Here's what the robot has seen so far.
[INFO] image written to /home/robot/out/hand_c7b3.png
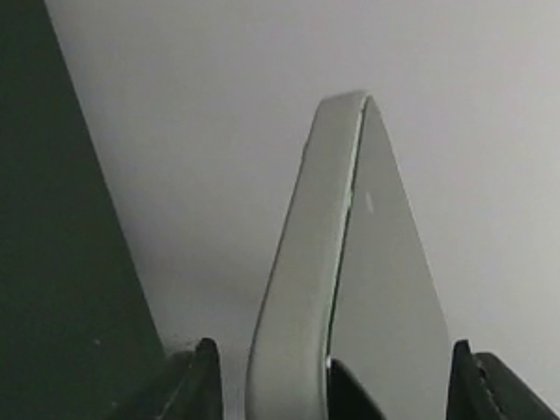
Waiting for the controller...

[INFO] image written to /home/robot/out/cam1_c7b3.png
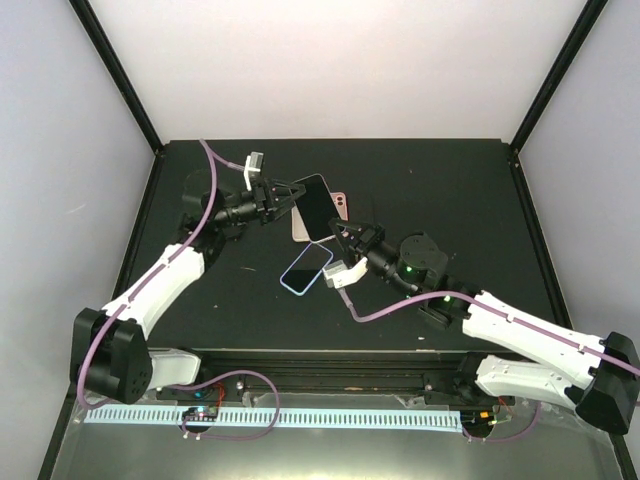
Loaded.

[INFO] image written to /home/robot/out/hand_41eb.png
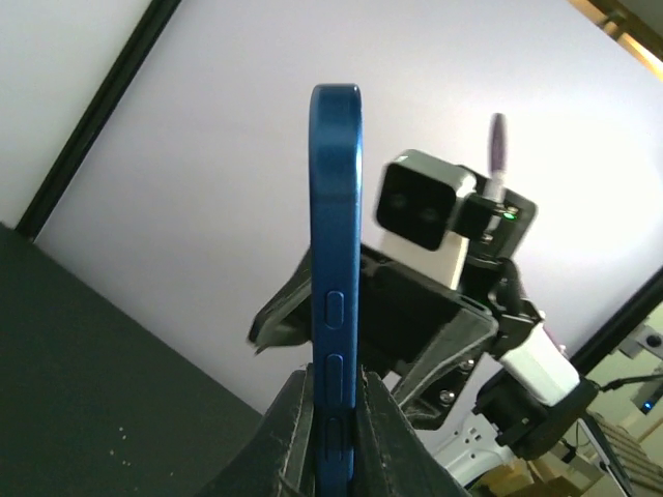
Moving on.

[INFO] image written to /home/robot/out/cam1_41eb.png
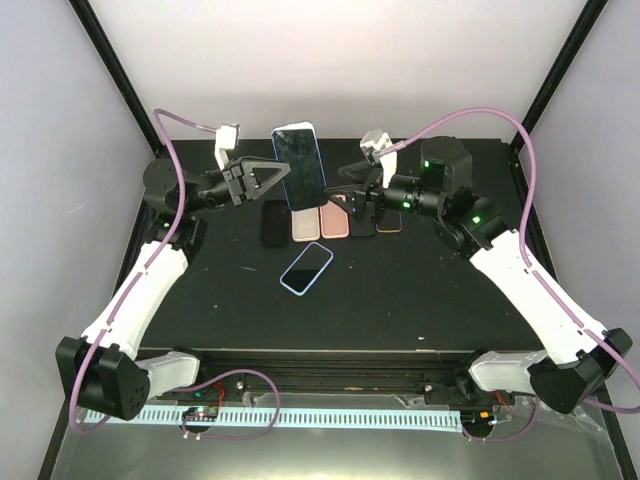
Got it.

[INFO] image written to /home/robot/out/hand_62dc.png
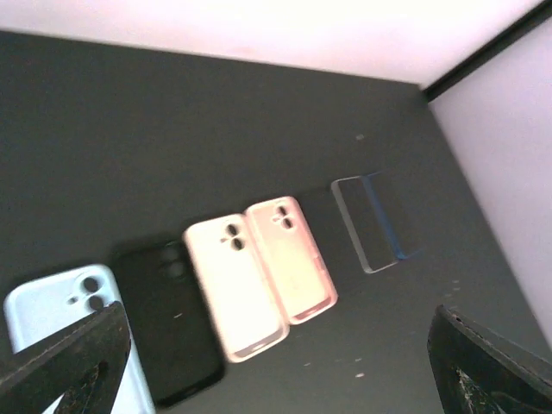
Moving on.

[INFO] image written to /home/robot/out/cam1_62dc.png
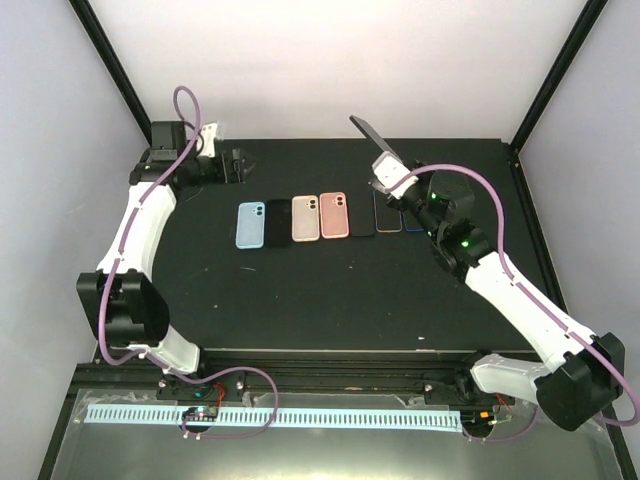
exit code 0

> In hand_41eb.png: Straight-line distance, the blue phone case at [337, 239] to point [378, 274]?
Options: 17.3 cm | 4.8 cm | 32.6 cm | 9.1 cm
17.3 cm
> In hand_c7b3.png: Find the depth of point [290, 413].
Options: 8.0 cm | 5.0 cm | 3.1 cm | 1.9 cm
8.0 cm
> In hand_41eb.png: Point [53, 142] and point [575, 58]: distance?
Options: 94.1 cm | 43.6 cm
94.1 cm
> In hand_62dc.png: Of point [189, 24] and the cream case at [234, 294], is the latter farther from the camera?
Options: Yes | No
No
